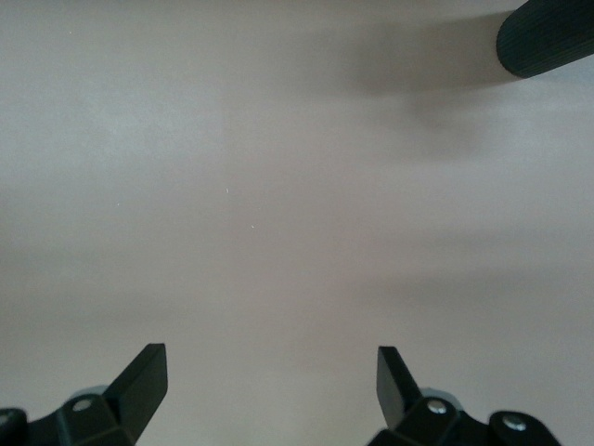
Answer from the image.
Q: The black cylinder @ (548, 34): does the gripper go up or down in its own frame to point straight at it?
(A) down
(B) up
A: (B) up
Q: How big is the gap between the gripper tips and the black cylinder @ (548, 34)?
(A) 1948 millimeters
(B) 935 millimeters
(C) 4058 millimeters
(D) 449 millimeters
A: (D) 449 millimeters
